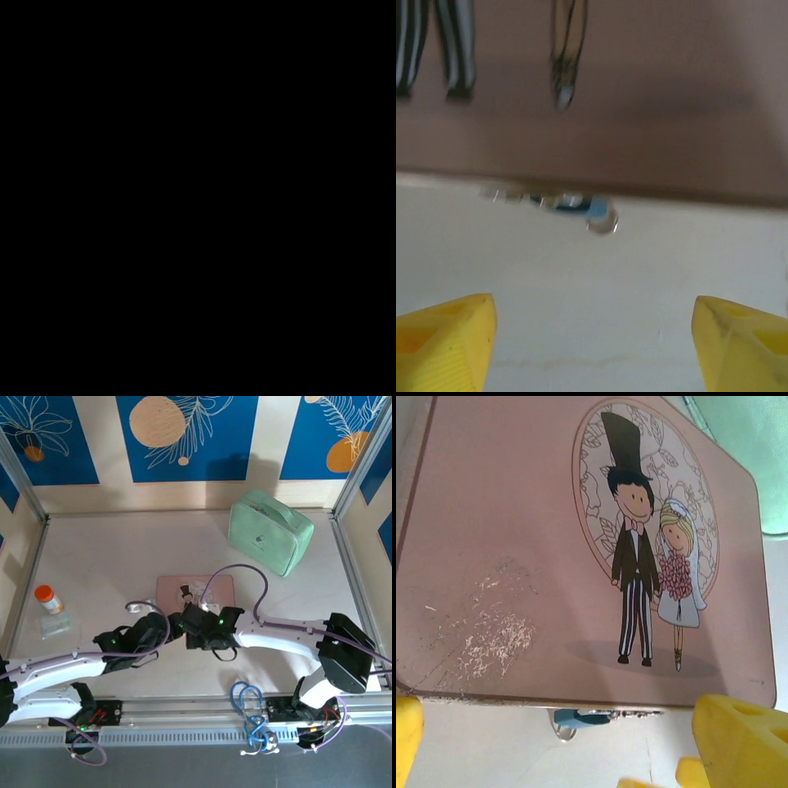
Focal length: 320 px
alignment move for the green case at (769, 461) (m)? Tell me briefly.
0.248 metres right and 0.049 metres up.

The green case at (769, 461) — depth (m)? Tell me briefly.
Maybe 0.362 metres.

